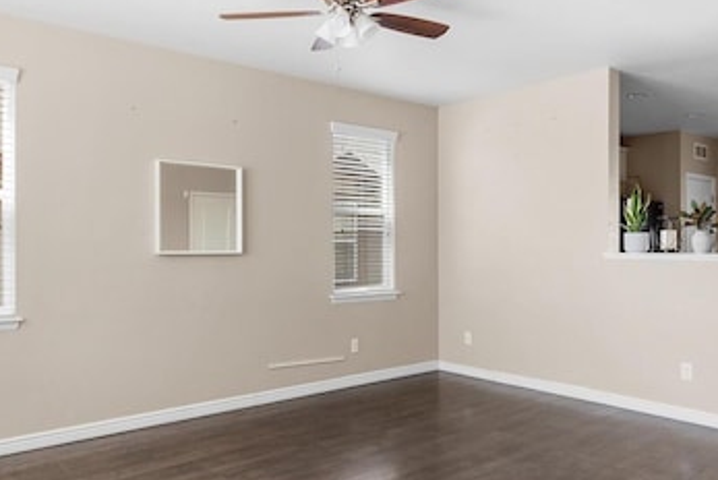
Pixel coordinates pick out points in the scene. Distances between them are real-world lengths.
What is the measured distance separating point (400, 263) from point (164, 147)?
2.49 meters

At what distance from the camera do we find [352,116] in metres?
5.43

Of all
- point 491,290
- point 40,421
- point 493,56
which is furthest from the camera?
point 491,290

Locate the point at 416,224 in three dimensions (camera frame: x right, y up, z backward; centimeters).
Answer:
(55, 15, -595)

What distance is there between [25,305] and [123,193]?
93 centimetres

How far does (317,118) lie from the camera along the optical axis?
17.0ft

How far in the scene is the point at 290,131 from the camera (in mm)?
4985

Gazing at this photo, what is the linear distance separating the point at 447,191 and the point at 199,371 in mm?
2986

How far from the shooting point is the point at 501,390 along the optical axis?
5.29 m

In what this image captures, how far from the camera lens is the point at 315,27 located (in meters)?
3.90

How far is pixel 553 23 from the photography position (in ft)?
12.8

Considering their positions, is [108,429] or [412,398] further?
[412,398]

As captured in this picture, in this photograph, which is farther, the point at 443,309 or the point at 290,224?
the point at 443,309

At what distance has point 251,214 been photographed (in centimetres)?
475

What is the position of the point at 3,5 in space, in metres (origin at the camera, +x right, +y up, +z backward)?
(-2.05, 1.35, -3.48)

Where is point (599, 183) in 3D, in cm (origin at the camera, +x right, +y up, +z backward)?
(189, 45, -492)

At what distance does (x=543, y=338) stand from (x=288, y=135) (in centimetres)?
276

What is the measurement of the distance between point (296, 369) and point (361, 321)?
77 centimetres

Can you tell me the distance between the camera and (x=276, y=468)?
3.44m

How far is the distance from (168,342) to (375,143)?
2590mm

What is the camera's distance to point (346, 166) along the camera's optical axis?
214 inches

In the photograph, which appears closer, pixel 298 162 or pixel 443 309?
pixel 298 162

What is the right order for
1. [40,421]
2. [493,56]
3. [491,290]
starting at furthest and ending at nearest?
[491,290]
[493,56]
[40,421]
